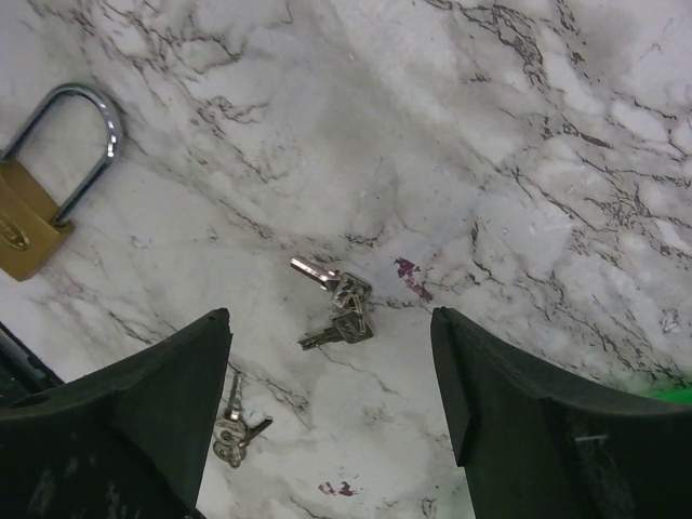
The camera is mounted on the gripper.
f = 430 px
### Looking at the image, how far left or right of the fingertips is the padlock? Roughly is fine.
Left: 158 mm

### Tell me how much farther the gripper must advance to line up with the thin silvery metal key at [347, 327]. Roughly is fine.
About 29 mm

### what depth is the padlock at
Roughly is fine.
About 219 mm

### Exercise: find the lateral displacement from the fingertips to the thin silvery metal key at [347, 327]. Roughly is fine.
Right: 5 mm

